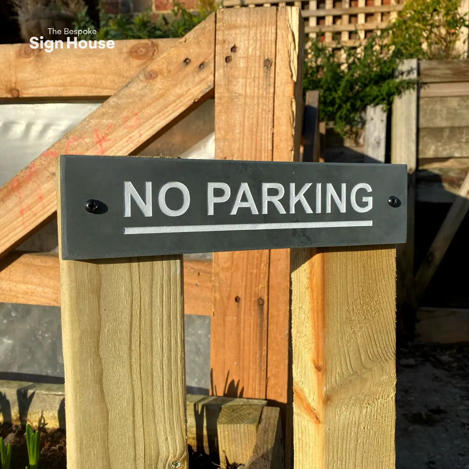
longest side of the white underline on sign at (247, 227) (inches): 8.5
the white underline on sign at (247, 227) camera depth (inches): 25.2
